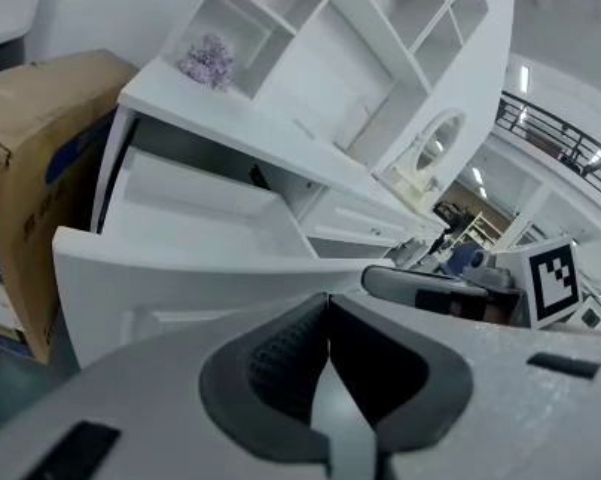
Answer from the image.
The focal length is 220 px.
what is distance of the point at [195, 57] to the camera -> 15.3 inches
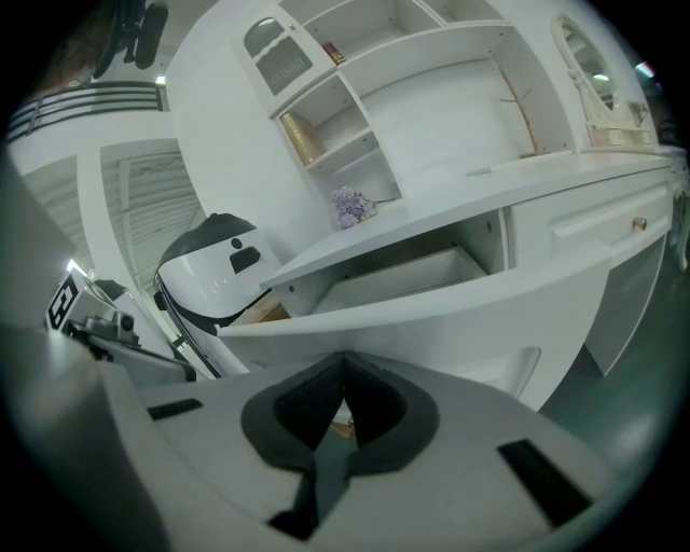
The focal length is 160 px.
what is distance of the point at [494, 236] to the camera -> 6.5 inches
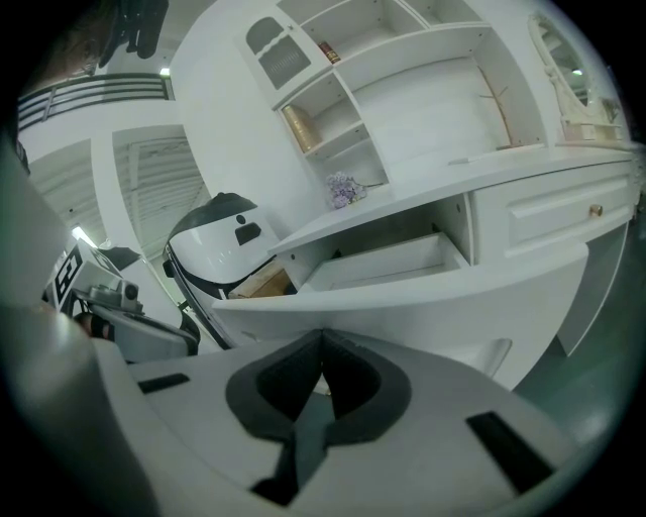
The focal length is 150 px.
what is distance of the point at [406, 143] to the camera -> 21.7 inches
